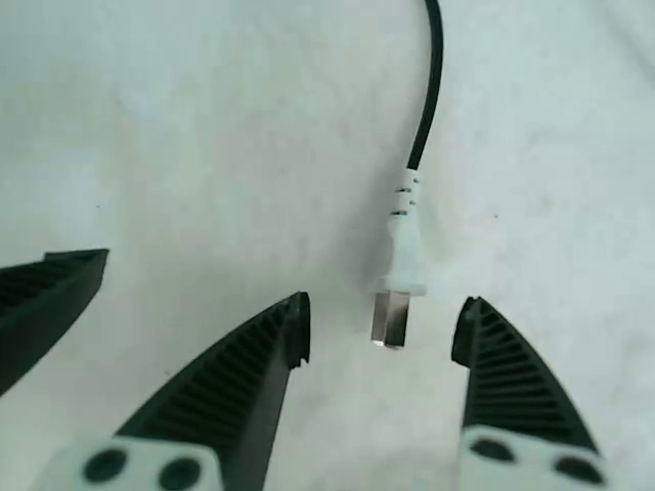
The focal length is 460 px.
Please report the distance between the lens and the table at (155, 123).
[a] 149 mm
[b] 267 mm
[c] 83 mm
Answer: a
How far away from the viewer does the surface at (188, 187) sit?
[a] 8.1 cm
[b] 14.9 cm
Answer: b
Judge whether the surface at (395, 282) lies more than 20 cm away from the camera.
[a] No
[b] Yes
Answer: a
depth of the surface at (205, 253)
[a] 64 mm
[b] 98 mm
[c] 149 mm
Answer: c
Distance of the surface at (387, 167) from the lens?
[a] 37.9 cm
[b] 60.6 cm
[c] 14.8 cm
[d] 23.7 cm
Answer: c
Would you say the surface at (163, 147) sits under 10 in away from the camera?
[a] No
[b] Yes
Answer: b
